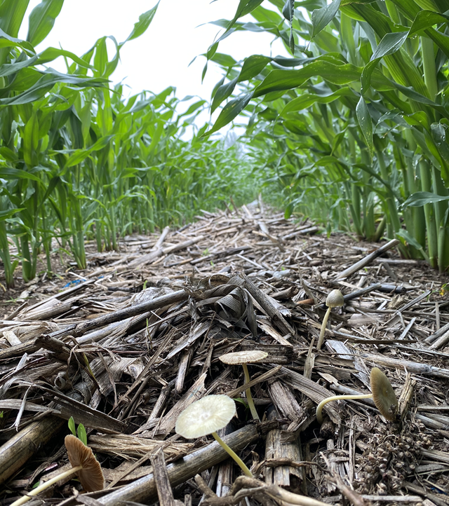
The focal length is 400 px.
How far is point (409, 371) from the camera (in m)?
0.440
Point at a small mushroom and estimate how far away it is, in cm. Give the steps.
Location: (377, 395)
Opposite edges: (316, 406), (393, 392)
Span in the image = √((393 - 316)² + (406 - 392)²) = 78 px
Actual span ≈ 6.5 cm
Depth = focal length × actual span / span in the image = 400 × 6.5 / 78 = 33.3 cm
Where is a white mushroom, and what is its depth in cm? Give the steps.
Location: (209, 422)
Opposite edges: (191, 404), (252, 474)
Span in the image = √((252 - 191)² + (474 - 404)²) = 93 px
Actual span ≈ 6.9 cm
Depth = focal length × actual span / span in the image = 400 × 6.9 / 93 = 29.7 cm
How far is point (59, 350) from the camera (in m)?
0.413
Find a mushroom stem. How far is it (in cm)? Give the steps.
Location: (46, 485)
Opposite edges: (10, 505), (81, 465)
Span in the image = √((81 - 10)² + (505 - 465)²) = 81 px
Actual span ≈ 6.0 cm
Depth = focal length × actual span / span in the image = 400 × 6.0 / 81 = 29.6 cm
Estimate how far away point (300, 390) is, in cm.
41.1
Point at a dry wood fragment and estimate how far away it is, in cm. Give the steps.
Location: (183, 467)
Opposite edges: (103, 504), (257, 432)
Span in the image = √((257 - 103)² + (504 - 432)²) = 170 px
Actual span ≈ 14.1 cm
Depth = focal length × actual span / span in the image = 400 × 14.1 / 170 = 33.2 cm
